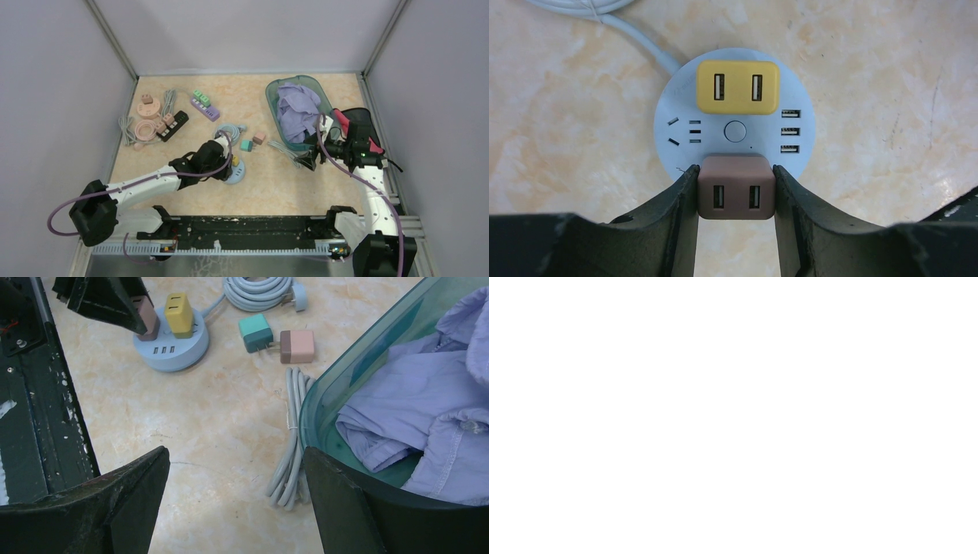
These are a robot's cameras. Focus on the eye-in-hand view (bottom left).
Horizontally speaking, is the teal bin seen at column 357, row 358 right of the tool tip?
yes

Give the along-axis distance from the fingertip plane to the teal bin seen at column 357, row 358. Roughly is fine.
approximately 5 inches

